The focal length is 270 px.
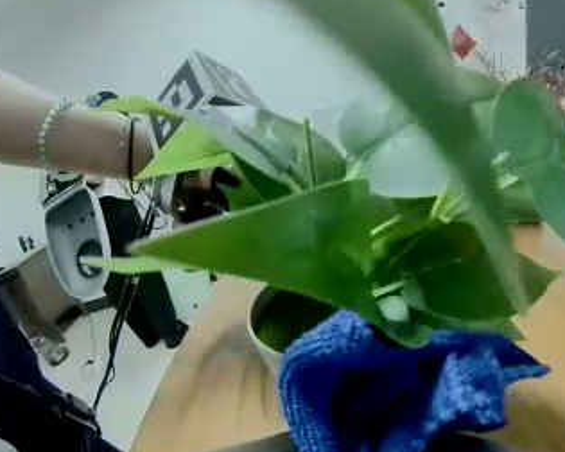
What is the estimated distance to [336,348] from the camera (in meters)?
0.068

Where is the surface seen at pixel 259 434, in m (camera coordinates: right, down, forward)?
(-0.026, 0.135, 0.154)

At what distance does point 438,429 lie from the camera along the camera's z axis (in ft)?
0.175

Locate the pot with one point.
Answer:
(278, 318)

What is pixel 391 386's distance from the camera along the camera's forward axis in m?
0.072

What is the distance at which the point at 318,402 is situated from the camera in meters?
0.067

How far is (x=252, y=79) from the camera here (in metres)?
1.839

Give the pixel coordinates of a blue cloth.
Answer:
(381, 420)

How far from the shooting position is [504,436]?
0.084 meters

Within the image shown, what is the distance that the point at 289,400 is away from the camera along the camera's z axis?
0.229 feet

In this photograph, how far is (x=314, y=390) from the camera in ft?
0.226

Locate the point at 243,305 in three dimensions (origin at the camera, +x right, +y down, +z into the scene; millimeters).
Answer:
(-50, 93, 330)
